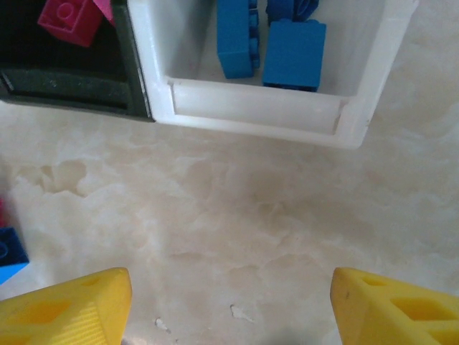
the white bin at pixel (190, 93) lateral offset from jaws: 2.2 cm to the left
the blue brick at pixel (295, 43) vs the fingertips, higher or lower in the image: Higher
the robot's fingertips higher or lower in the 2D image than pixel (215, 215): Lower
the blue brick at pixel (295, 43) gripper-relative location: 3.7 cm to the right, 7.0 cm up, 10.7 cm forward
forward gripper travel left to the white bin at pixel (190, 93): 9.1 cm
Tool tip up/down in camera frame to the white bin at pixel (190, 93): Up
